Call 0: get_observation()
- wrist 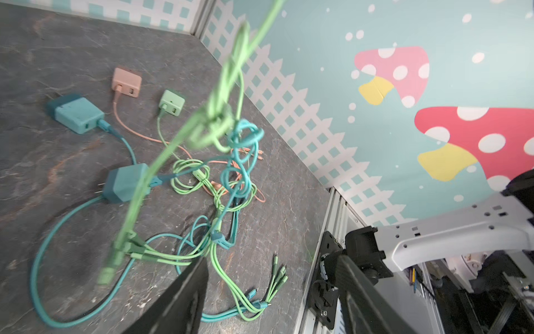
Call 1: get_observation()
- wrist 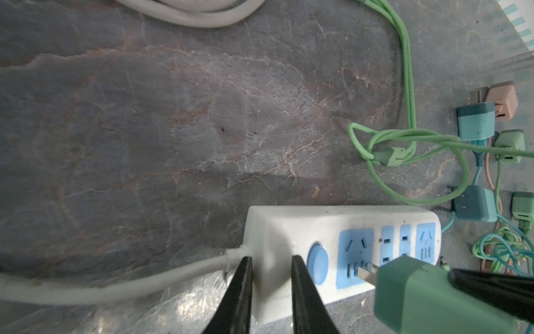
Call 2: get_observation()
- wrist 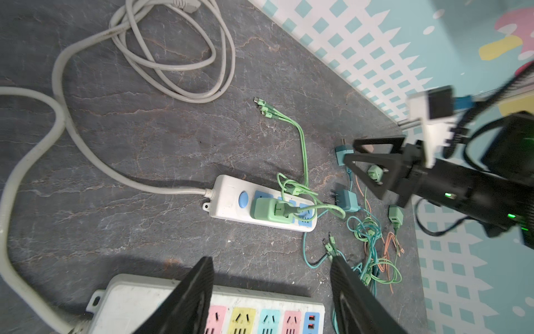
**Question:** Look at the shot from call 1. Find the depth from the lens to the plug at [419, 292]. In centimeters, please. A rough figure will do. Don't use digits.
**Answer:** eight centimetres

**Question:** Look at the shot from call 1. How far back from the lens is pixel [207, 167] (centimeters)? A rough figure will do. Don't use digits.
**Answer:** eleven centimetres

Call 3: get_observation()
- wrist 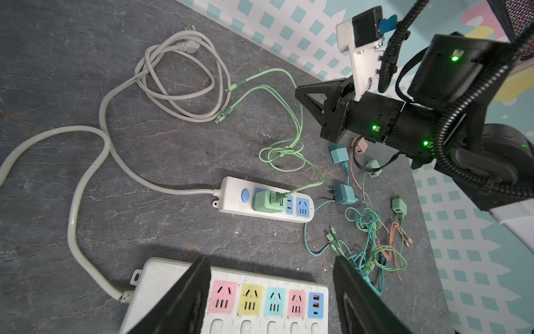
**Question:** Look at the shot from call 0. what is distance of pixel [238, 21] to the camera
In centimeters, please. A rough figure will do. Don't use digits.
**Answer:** sixty-two centimetres

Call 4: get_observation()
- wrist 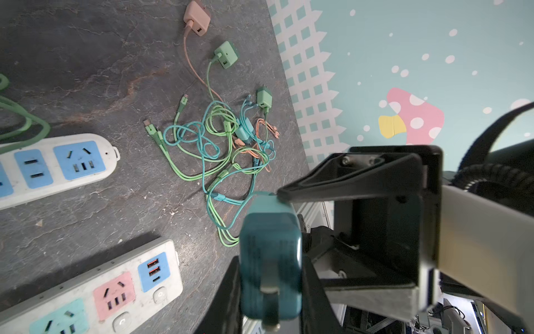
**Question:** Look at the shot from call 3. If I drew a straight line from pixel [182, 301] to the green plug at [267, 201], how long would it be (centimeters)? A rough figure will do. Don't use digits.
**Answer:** twenty-one centimetres

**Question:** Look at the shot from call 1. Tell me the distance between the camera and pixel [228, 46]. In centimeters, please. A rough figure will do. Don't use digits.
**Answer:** eleven centimetres

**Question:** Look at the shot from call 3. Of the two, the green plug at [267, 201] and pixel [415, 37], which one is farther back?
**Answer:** pixel [415, 37]

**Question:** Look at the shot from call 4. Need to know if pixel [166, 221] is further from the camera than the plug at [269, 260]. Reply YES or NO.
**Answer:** YES

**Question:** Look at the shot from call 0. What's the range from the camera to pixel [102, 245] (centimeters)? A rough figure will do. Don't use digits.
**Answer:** twenty-three centimetres

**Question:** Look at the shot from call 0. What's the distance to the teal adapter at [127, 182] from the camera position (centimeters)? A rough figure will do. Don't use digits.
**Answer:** twenty-five centimetres

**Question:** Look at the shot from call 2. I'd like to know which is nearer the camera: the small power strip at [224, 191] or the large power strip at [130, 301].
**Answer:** the large power strip

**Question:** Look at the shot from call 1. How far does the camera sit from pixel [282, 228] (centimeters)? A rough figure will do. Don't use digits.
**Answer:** ten centimetres

